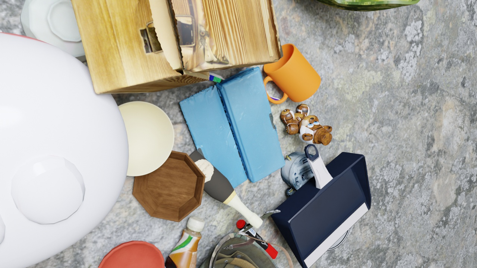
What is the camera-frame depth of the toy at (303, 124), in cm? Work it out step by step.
Opposite edges: (286, 109), (326, 145)
Real span parallel to the image plane ≈ 11.6 cm
Apparent span = √((326 - 286)² + (145 - 109)²) = 54 px
Focal length ≈ 340 px
Depth = focal length × real span / apparent span = 340 × 11.6 / 54 = 73.0 cm
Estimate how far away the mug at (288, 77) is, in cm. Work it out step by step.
Opposite edges: (292, 43), (292, 101)
Real span parallel to the image plane ≈ 11.8 cm
Apparent span = 101 - 43 = 58 px
Depth = focal length × real span / apparent span = 340 × 11.8 / 58 = 69.2 cm
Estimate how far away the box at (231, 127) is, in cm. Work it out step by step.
Opposite edges: (217, 83), (257, 182)
Real span parallel to the image plane ≈ 21.2 cm
Apparent span = √((257 - 217)² + (182 - 83)²) = 107 px
Depth = focal length × real span / apparent span = 340 × 21.2 / 107 = 67.4 cm
